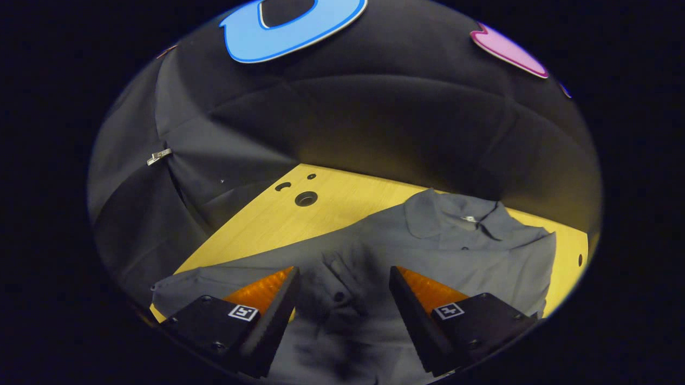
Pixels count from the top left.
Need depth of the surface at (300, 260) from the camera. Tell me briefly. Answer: Its depth is about 257 millimeters.
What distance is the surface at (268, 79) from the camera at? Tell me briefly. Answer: The camera is 236 millimeters from the surface at (268, 79).
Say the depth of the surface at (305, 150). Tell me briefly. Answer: It's roughly 441 millimeters from the lens.
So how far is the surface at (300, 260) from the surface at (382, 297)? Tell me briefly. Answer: Around 143 millimeters.
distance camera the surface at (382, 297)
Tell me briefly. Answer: About 186 millimeters.
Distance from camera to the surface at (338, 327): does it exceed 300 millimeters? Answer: No
